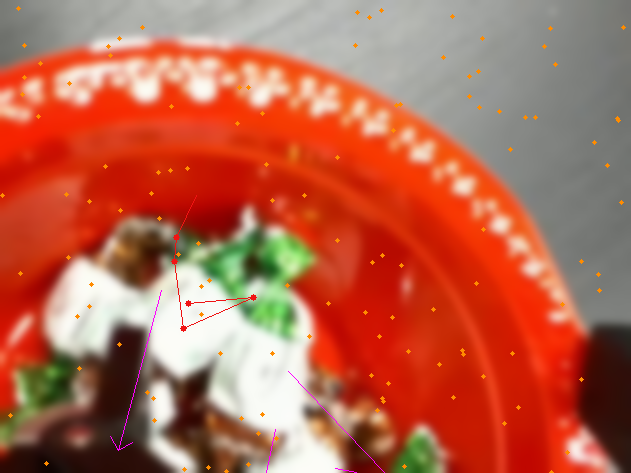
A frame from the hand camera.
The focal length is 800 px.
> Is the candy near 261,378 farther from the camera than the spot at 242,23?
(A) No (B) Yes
(A)
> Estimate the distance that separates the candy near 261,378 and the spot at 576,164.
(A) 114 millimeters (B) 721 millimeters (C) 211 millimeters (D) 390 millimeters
(A)
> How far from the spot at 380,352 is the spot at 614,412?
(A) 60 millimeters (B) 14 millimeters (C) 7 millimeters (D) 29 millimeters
(A)
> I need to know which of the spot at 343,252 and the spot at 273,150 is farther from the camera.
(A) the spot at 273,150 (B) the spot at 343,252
(B)
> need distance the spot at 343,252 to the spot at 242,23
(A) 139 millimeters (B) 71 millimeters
(B)
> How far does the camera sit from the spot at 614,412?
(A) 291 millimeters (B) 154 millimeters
(B)
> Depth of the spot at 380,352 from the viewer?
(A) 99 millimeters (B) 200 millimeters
(B)
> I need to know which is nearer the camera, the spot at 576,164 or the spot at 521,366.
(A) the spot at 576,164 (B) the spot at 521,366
(B)
